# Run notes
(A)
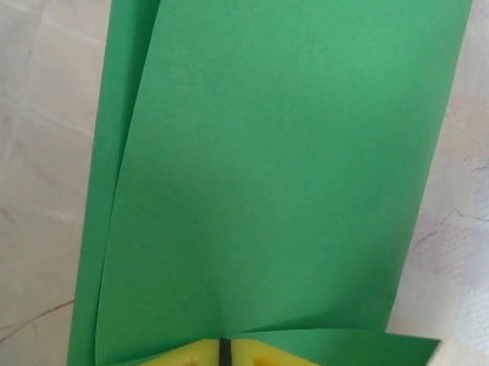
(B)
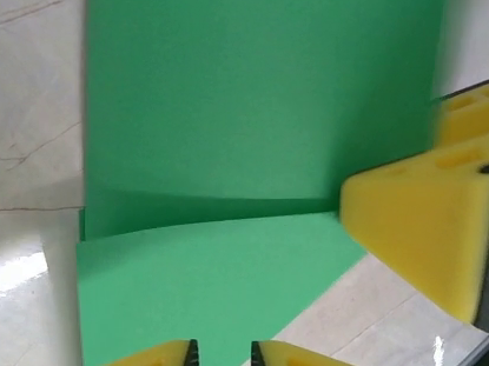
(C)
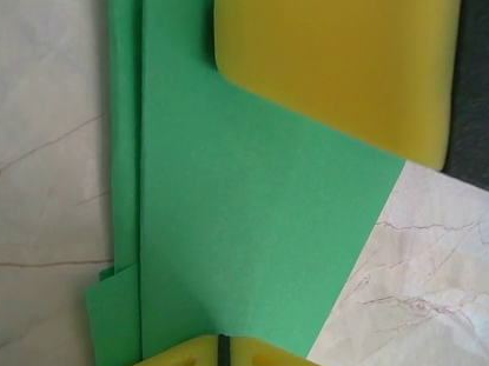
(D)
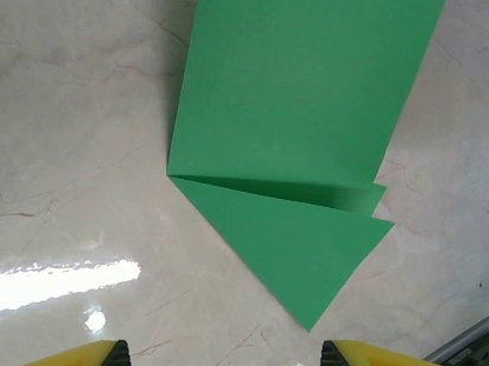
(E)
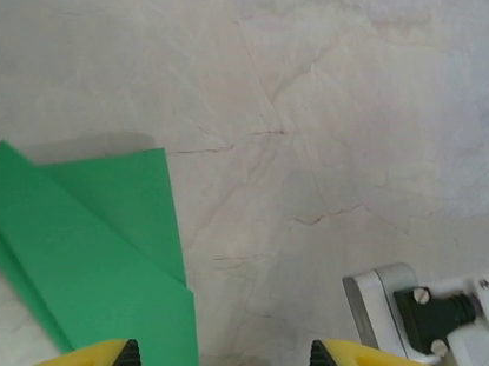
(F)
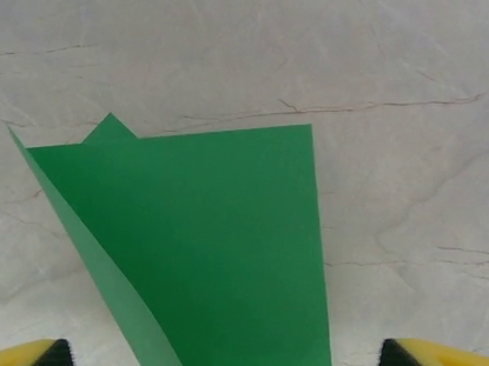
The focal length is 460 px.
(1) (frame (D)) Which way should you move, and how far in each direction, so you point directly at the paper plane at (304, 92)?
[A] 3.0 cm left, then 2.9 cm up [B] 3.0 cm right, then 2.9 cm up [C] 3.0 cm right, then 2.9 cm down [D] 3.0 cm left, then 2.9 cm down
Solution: [B]
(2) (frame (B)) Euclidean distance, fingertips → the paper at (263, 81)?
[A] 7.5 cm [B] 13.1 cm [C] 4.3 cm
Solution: [A]
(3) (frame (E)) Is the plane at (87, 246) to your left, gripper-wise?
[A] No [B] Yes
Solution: [B]
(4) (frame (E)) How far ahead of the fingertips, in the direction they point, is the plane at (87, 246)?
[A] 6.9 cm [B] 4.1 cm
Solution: [A]
